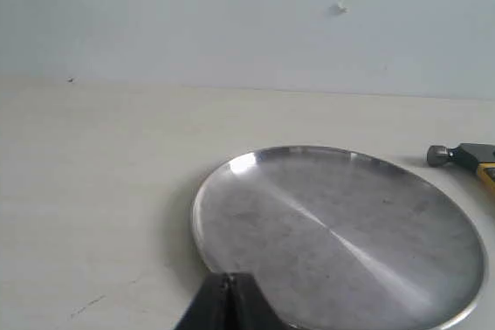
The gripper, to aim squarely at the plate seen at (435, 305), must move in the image down.
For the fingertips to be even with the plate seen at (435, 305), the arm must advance 18.1 centimeters.
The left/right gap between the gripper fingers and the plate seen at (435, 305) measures 16.1 centimeters to the right.
